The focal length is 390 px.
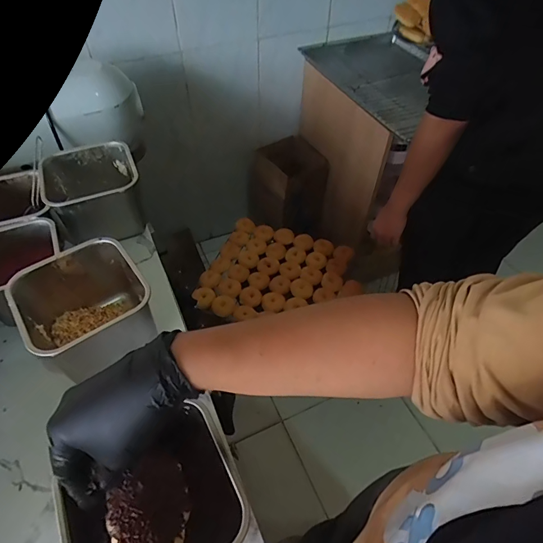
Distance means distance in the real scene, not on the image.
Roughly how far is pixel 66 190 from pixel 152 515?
545mm

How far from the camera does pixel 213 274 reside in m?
1.264

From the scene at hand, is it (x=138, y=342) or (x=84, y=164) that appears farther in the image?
(x=84, y=164)

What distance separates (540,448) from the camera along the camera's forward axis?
17.4 centimetres

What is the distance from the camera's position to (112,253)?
514 mm

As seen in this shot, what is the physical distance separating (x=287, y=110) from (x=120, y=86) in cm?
69.5

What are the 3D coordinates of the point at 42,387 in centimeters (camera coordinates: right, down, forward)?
(-29.0, 14.7, 49.0)

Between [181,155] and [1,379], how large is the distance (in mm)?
1059

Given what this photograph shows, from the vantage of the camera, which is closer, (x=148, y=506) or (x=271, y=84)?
(x=148, y=506)

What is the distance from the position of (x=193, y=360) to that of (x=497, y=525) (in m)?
0.174

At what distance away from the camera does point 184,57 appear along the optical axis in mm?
1214

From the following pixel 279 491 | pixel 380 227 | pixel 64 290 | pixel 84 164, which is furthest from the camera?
pixel 279 491

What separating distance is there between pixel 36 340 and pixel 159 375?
0.984 feet

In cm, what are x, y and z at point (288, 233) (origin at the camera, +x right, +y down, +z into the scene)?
(6.2, -13.7, 139.7)

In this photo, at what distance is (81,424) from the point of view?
24.5 centimetres

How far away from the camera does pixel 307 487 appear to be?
115.0 centimetres

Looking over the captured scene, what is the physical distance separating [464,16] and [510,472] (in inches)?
22.65

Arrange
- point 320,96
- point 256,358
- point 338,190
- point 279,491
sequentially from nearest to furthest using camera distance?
point 256,358 < point 279,491 < point 320,96 < point 338,190

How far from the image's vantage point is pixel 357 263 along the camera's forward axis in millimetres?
1562

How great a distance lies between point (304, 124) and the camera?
1444 mm

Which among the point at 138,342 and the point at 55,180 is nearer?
the point at 138,342

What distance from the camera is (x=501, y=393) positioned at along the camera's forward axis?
0.244 meters

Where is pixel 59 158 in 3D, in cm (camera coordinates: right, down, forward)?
(-34.1, -18.3, 62.4)
